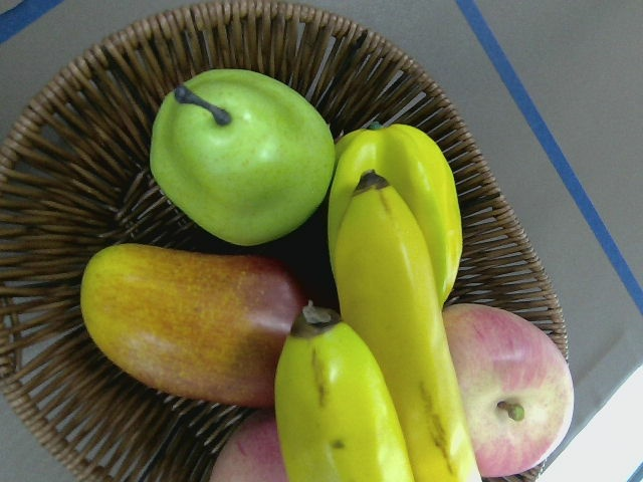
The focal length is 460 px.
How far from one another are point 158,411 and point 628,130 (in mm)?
334

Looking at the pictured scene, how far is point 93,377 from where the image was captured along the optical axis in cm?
20.5

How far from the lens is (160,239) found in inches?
8.76

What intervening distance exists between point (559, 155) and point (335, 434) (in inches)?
9.46

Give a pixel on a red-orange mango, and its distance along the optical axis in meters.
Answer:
[186, 321], 0.178 meters

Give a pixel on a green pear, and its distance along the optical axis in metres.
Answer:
(242,151), 0.149 metres

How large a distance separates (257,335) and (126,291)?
53mm

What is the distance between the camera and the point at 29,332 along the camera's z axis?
0.657ft

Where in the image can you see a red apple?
(507, 393)

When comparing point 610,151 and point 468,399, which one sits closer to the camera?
point 468,399

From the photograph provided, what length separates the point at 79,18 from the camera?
209 millimetres

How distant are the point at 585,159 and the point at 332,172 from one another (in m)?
0.200

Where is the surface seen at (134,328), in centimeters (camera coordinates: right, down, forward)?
(-7.1, 3.4, 17.6)

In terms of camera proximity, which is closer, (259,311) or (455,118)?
(259,311)

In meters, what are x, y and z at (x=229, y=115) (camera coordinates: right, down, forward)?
(-0.028, -0.038, 0.143)

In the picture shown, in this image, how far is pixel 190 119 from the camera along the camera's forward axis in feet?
0.475

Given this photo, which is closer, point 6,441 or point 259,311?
point 259,311

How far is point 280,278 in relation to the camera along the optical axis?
7.67 inches

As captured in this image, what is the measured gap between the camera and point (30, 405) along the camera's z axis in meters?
0.179

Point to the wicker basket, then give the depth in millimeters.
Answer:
(60, 151), 185 millimeters

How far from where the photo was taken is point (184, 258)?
190mm
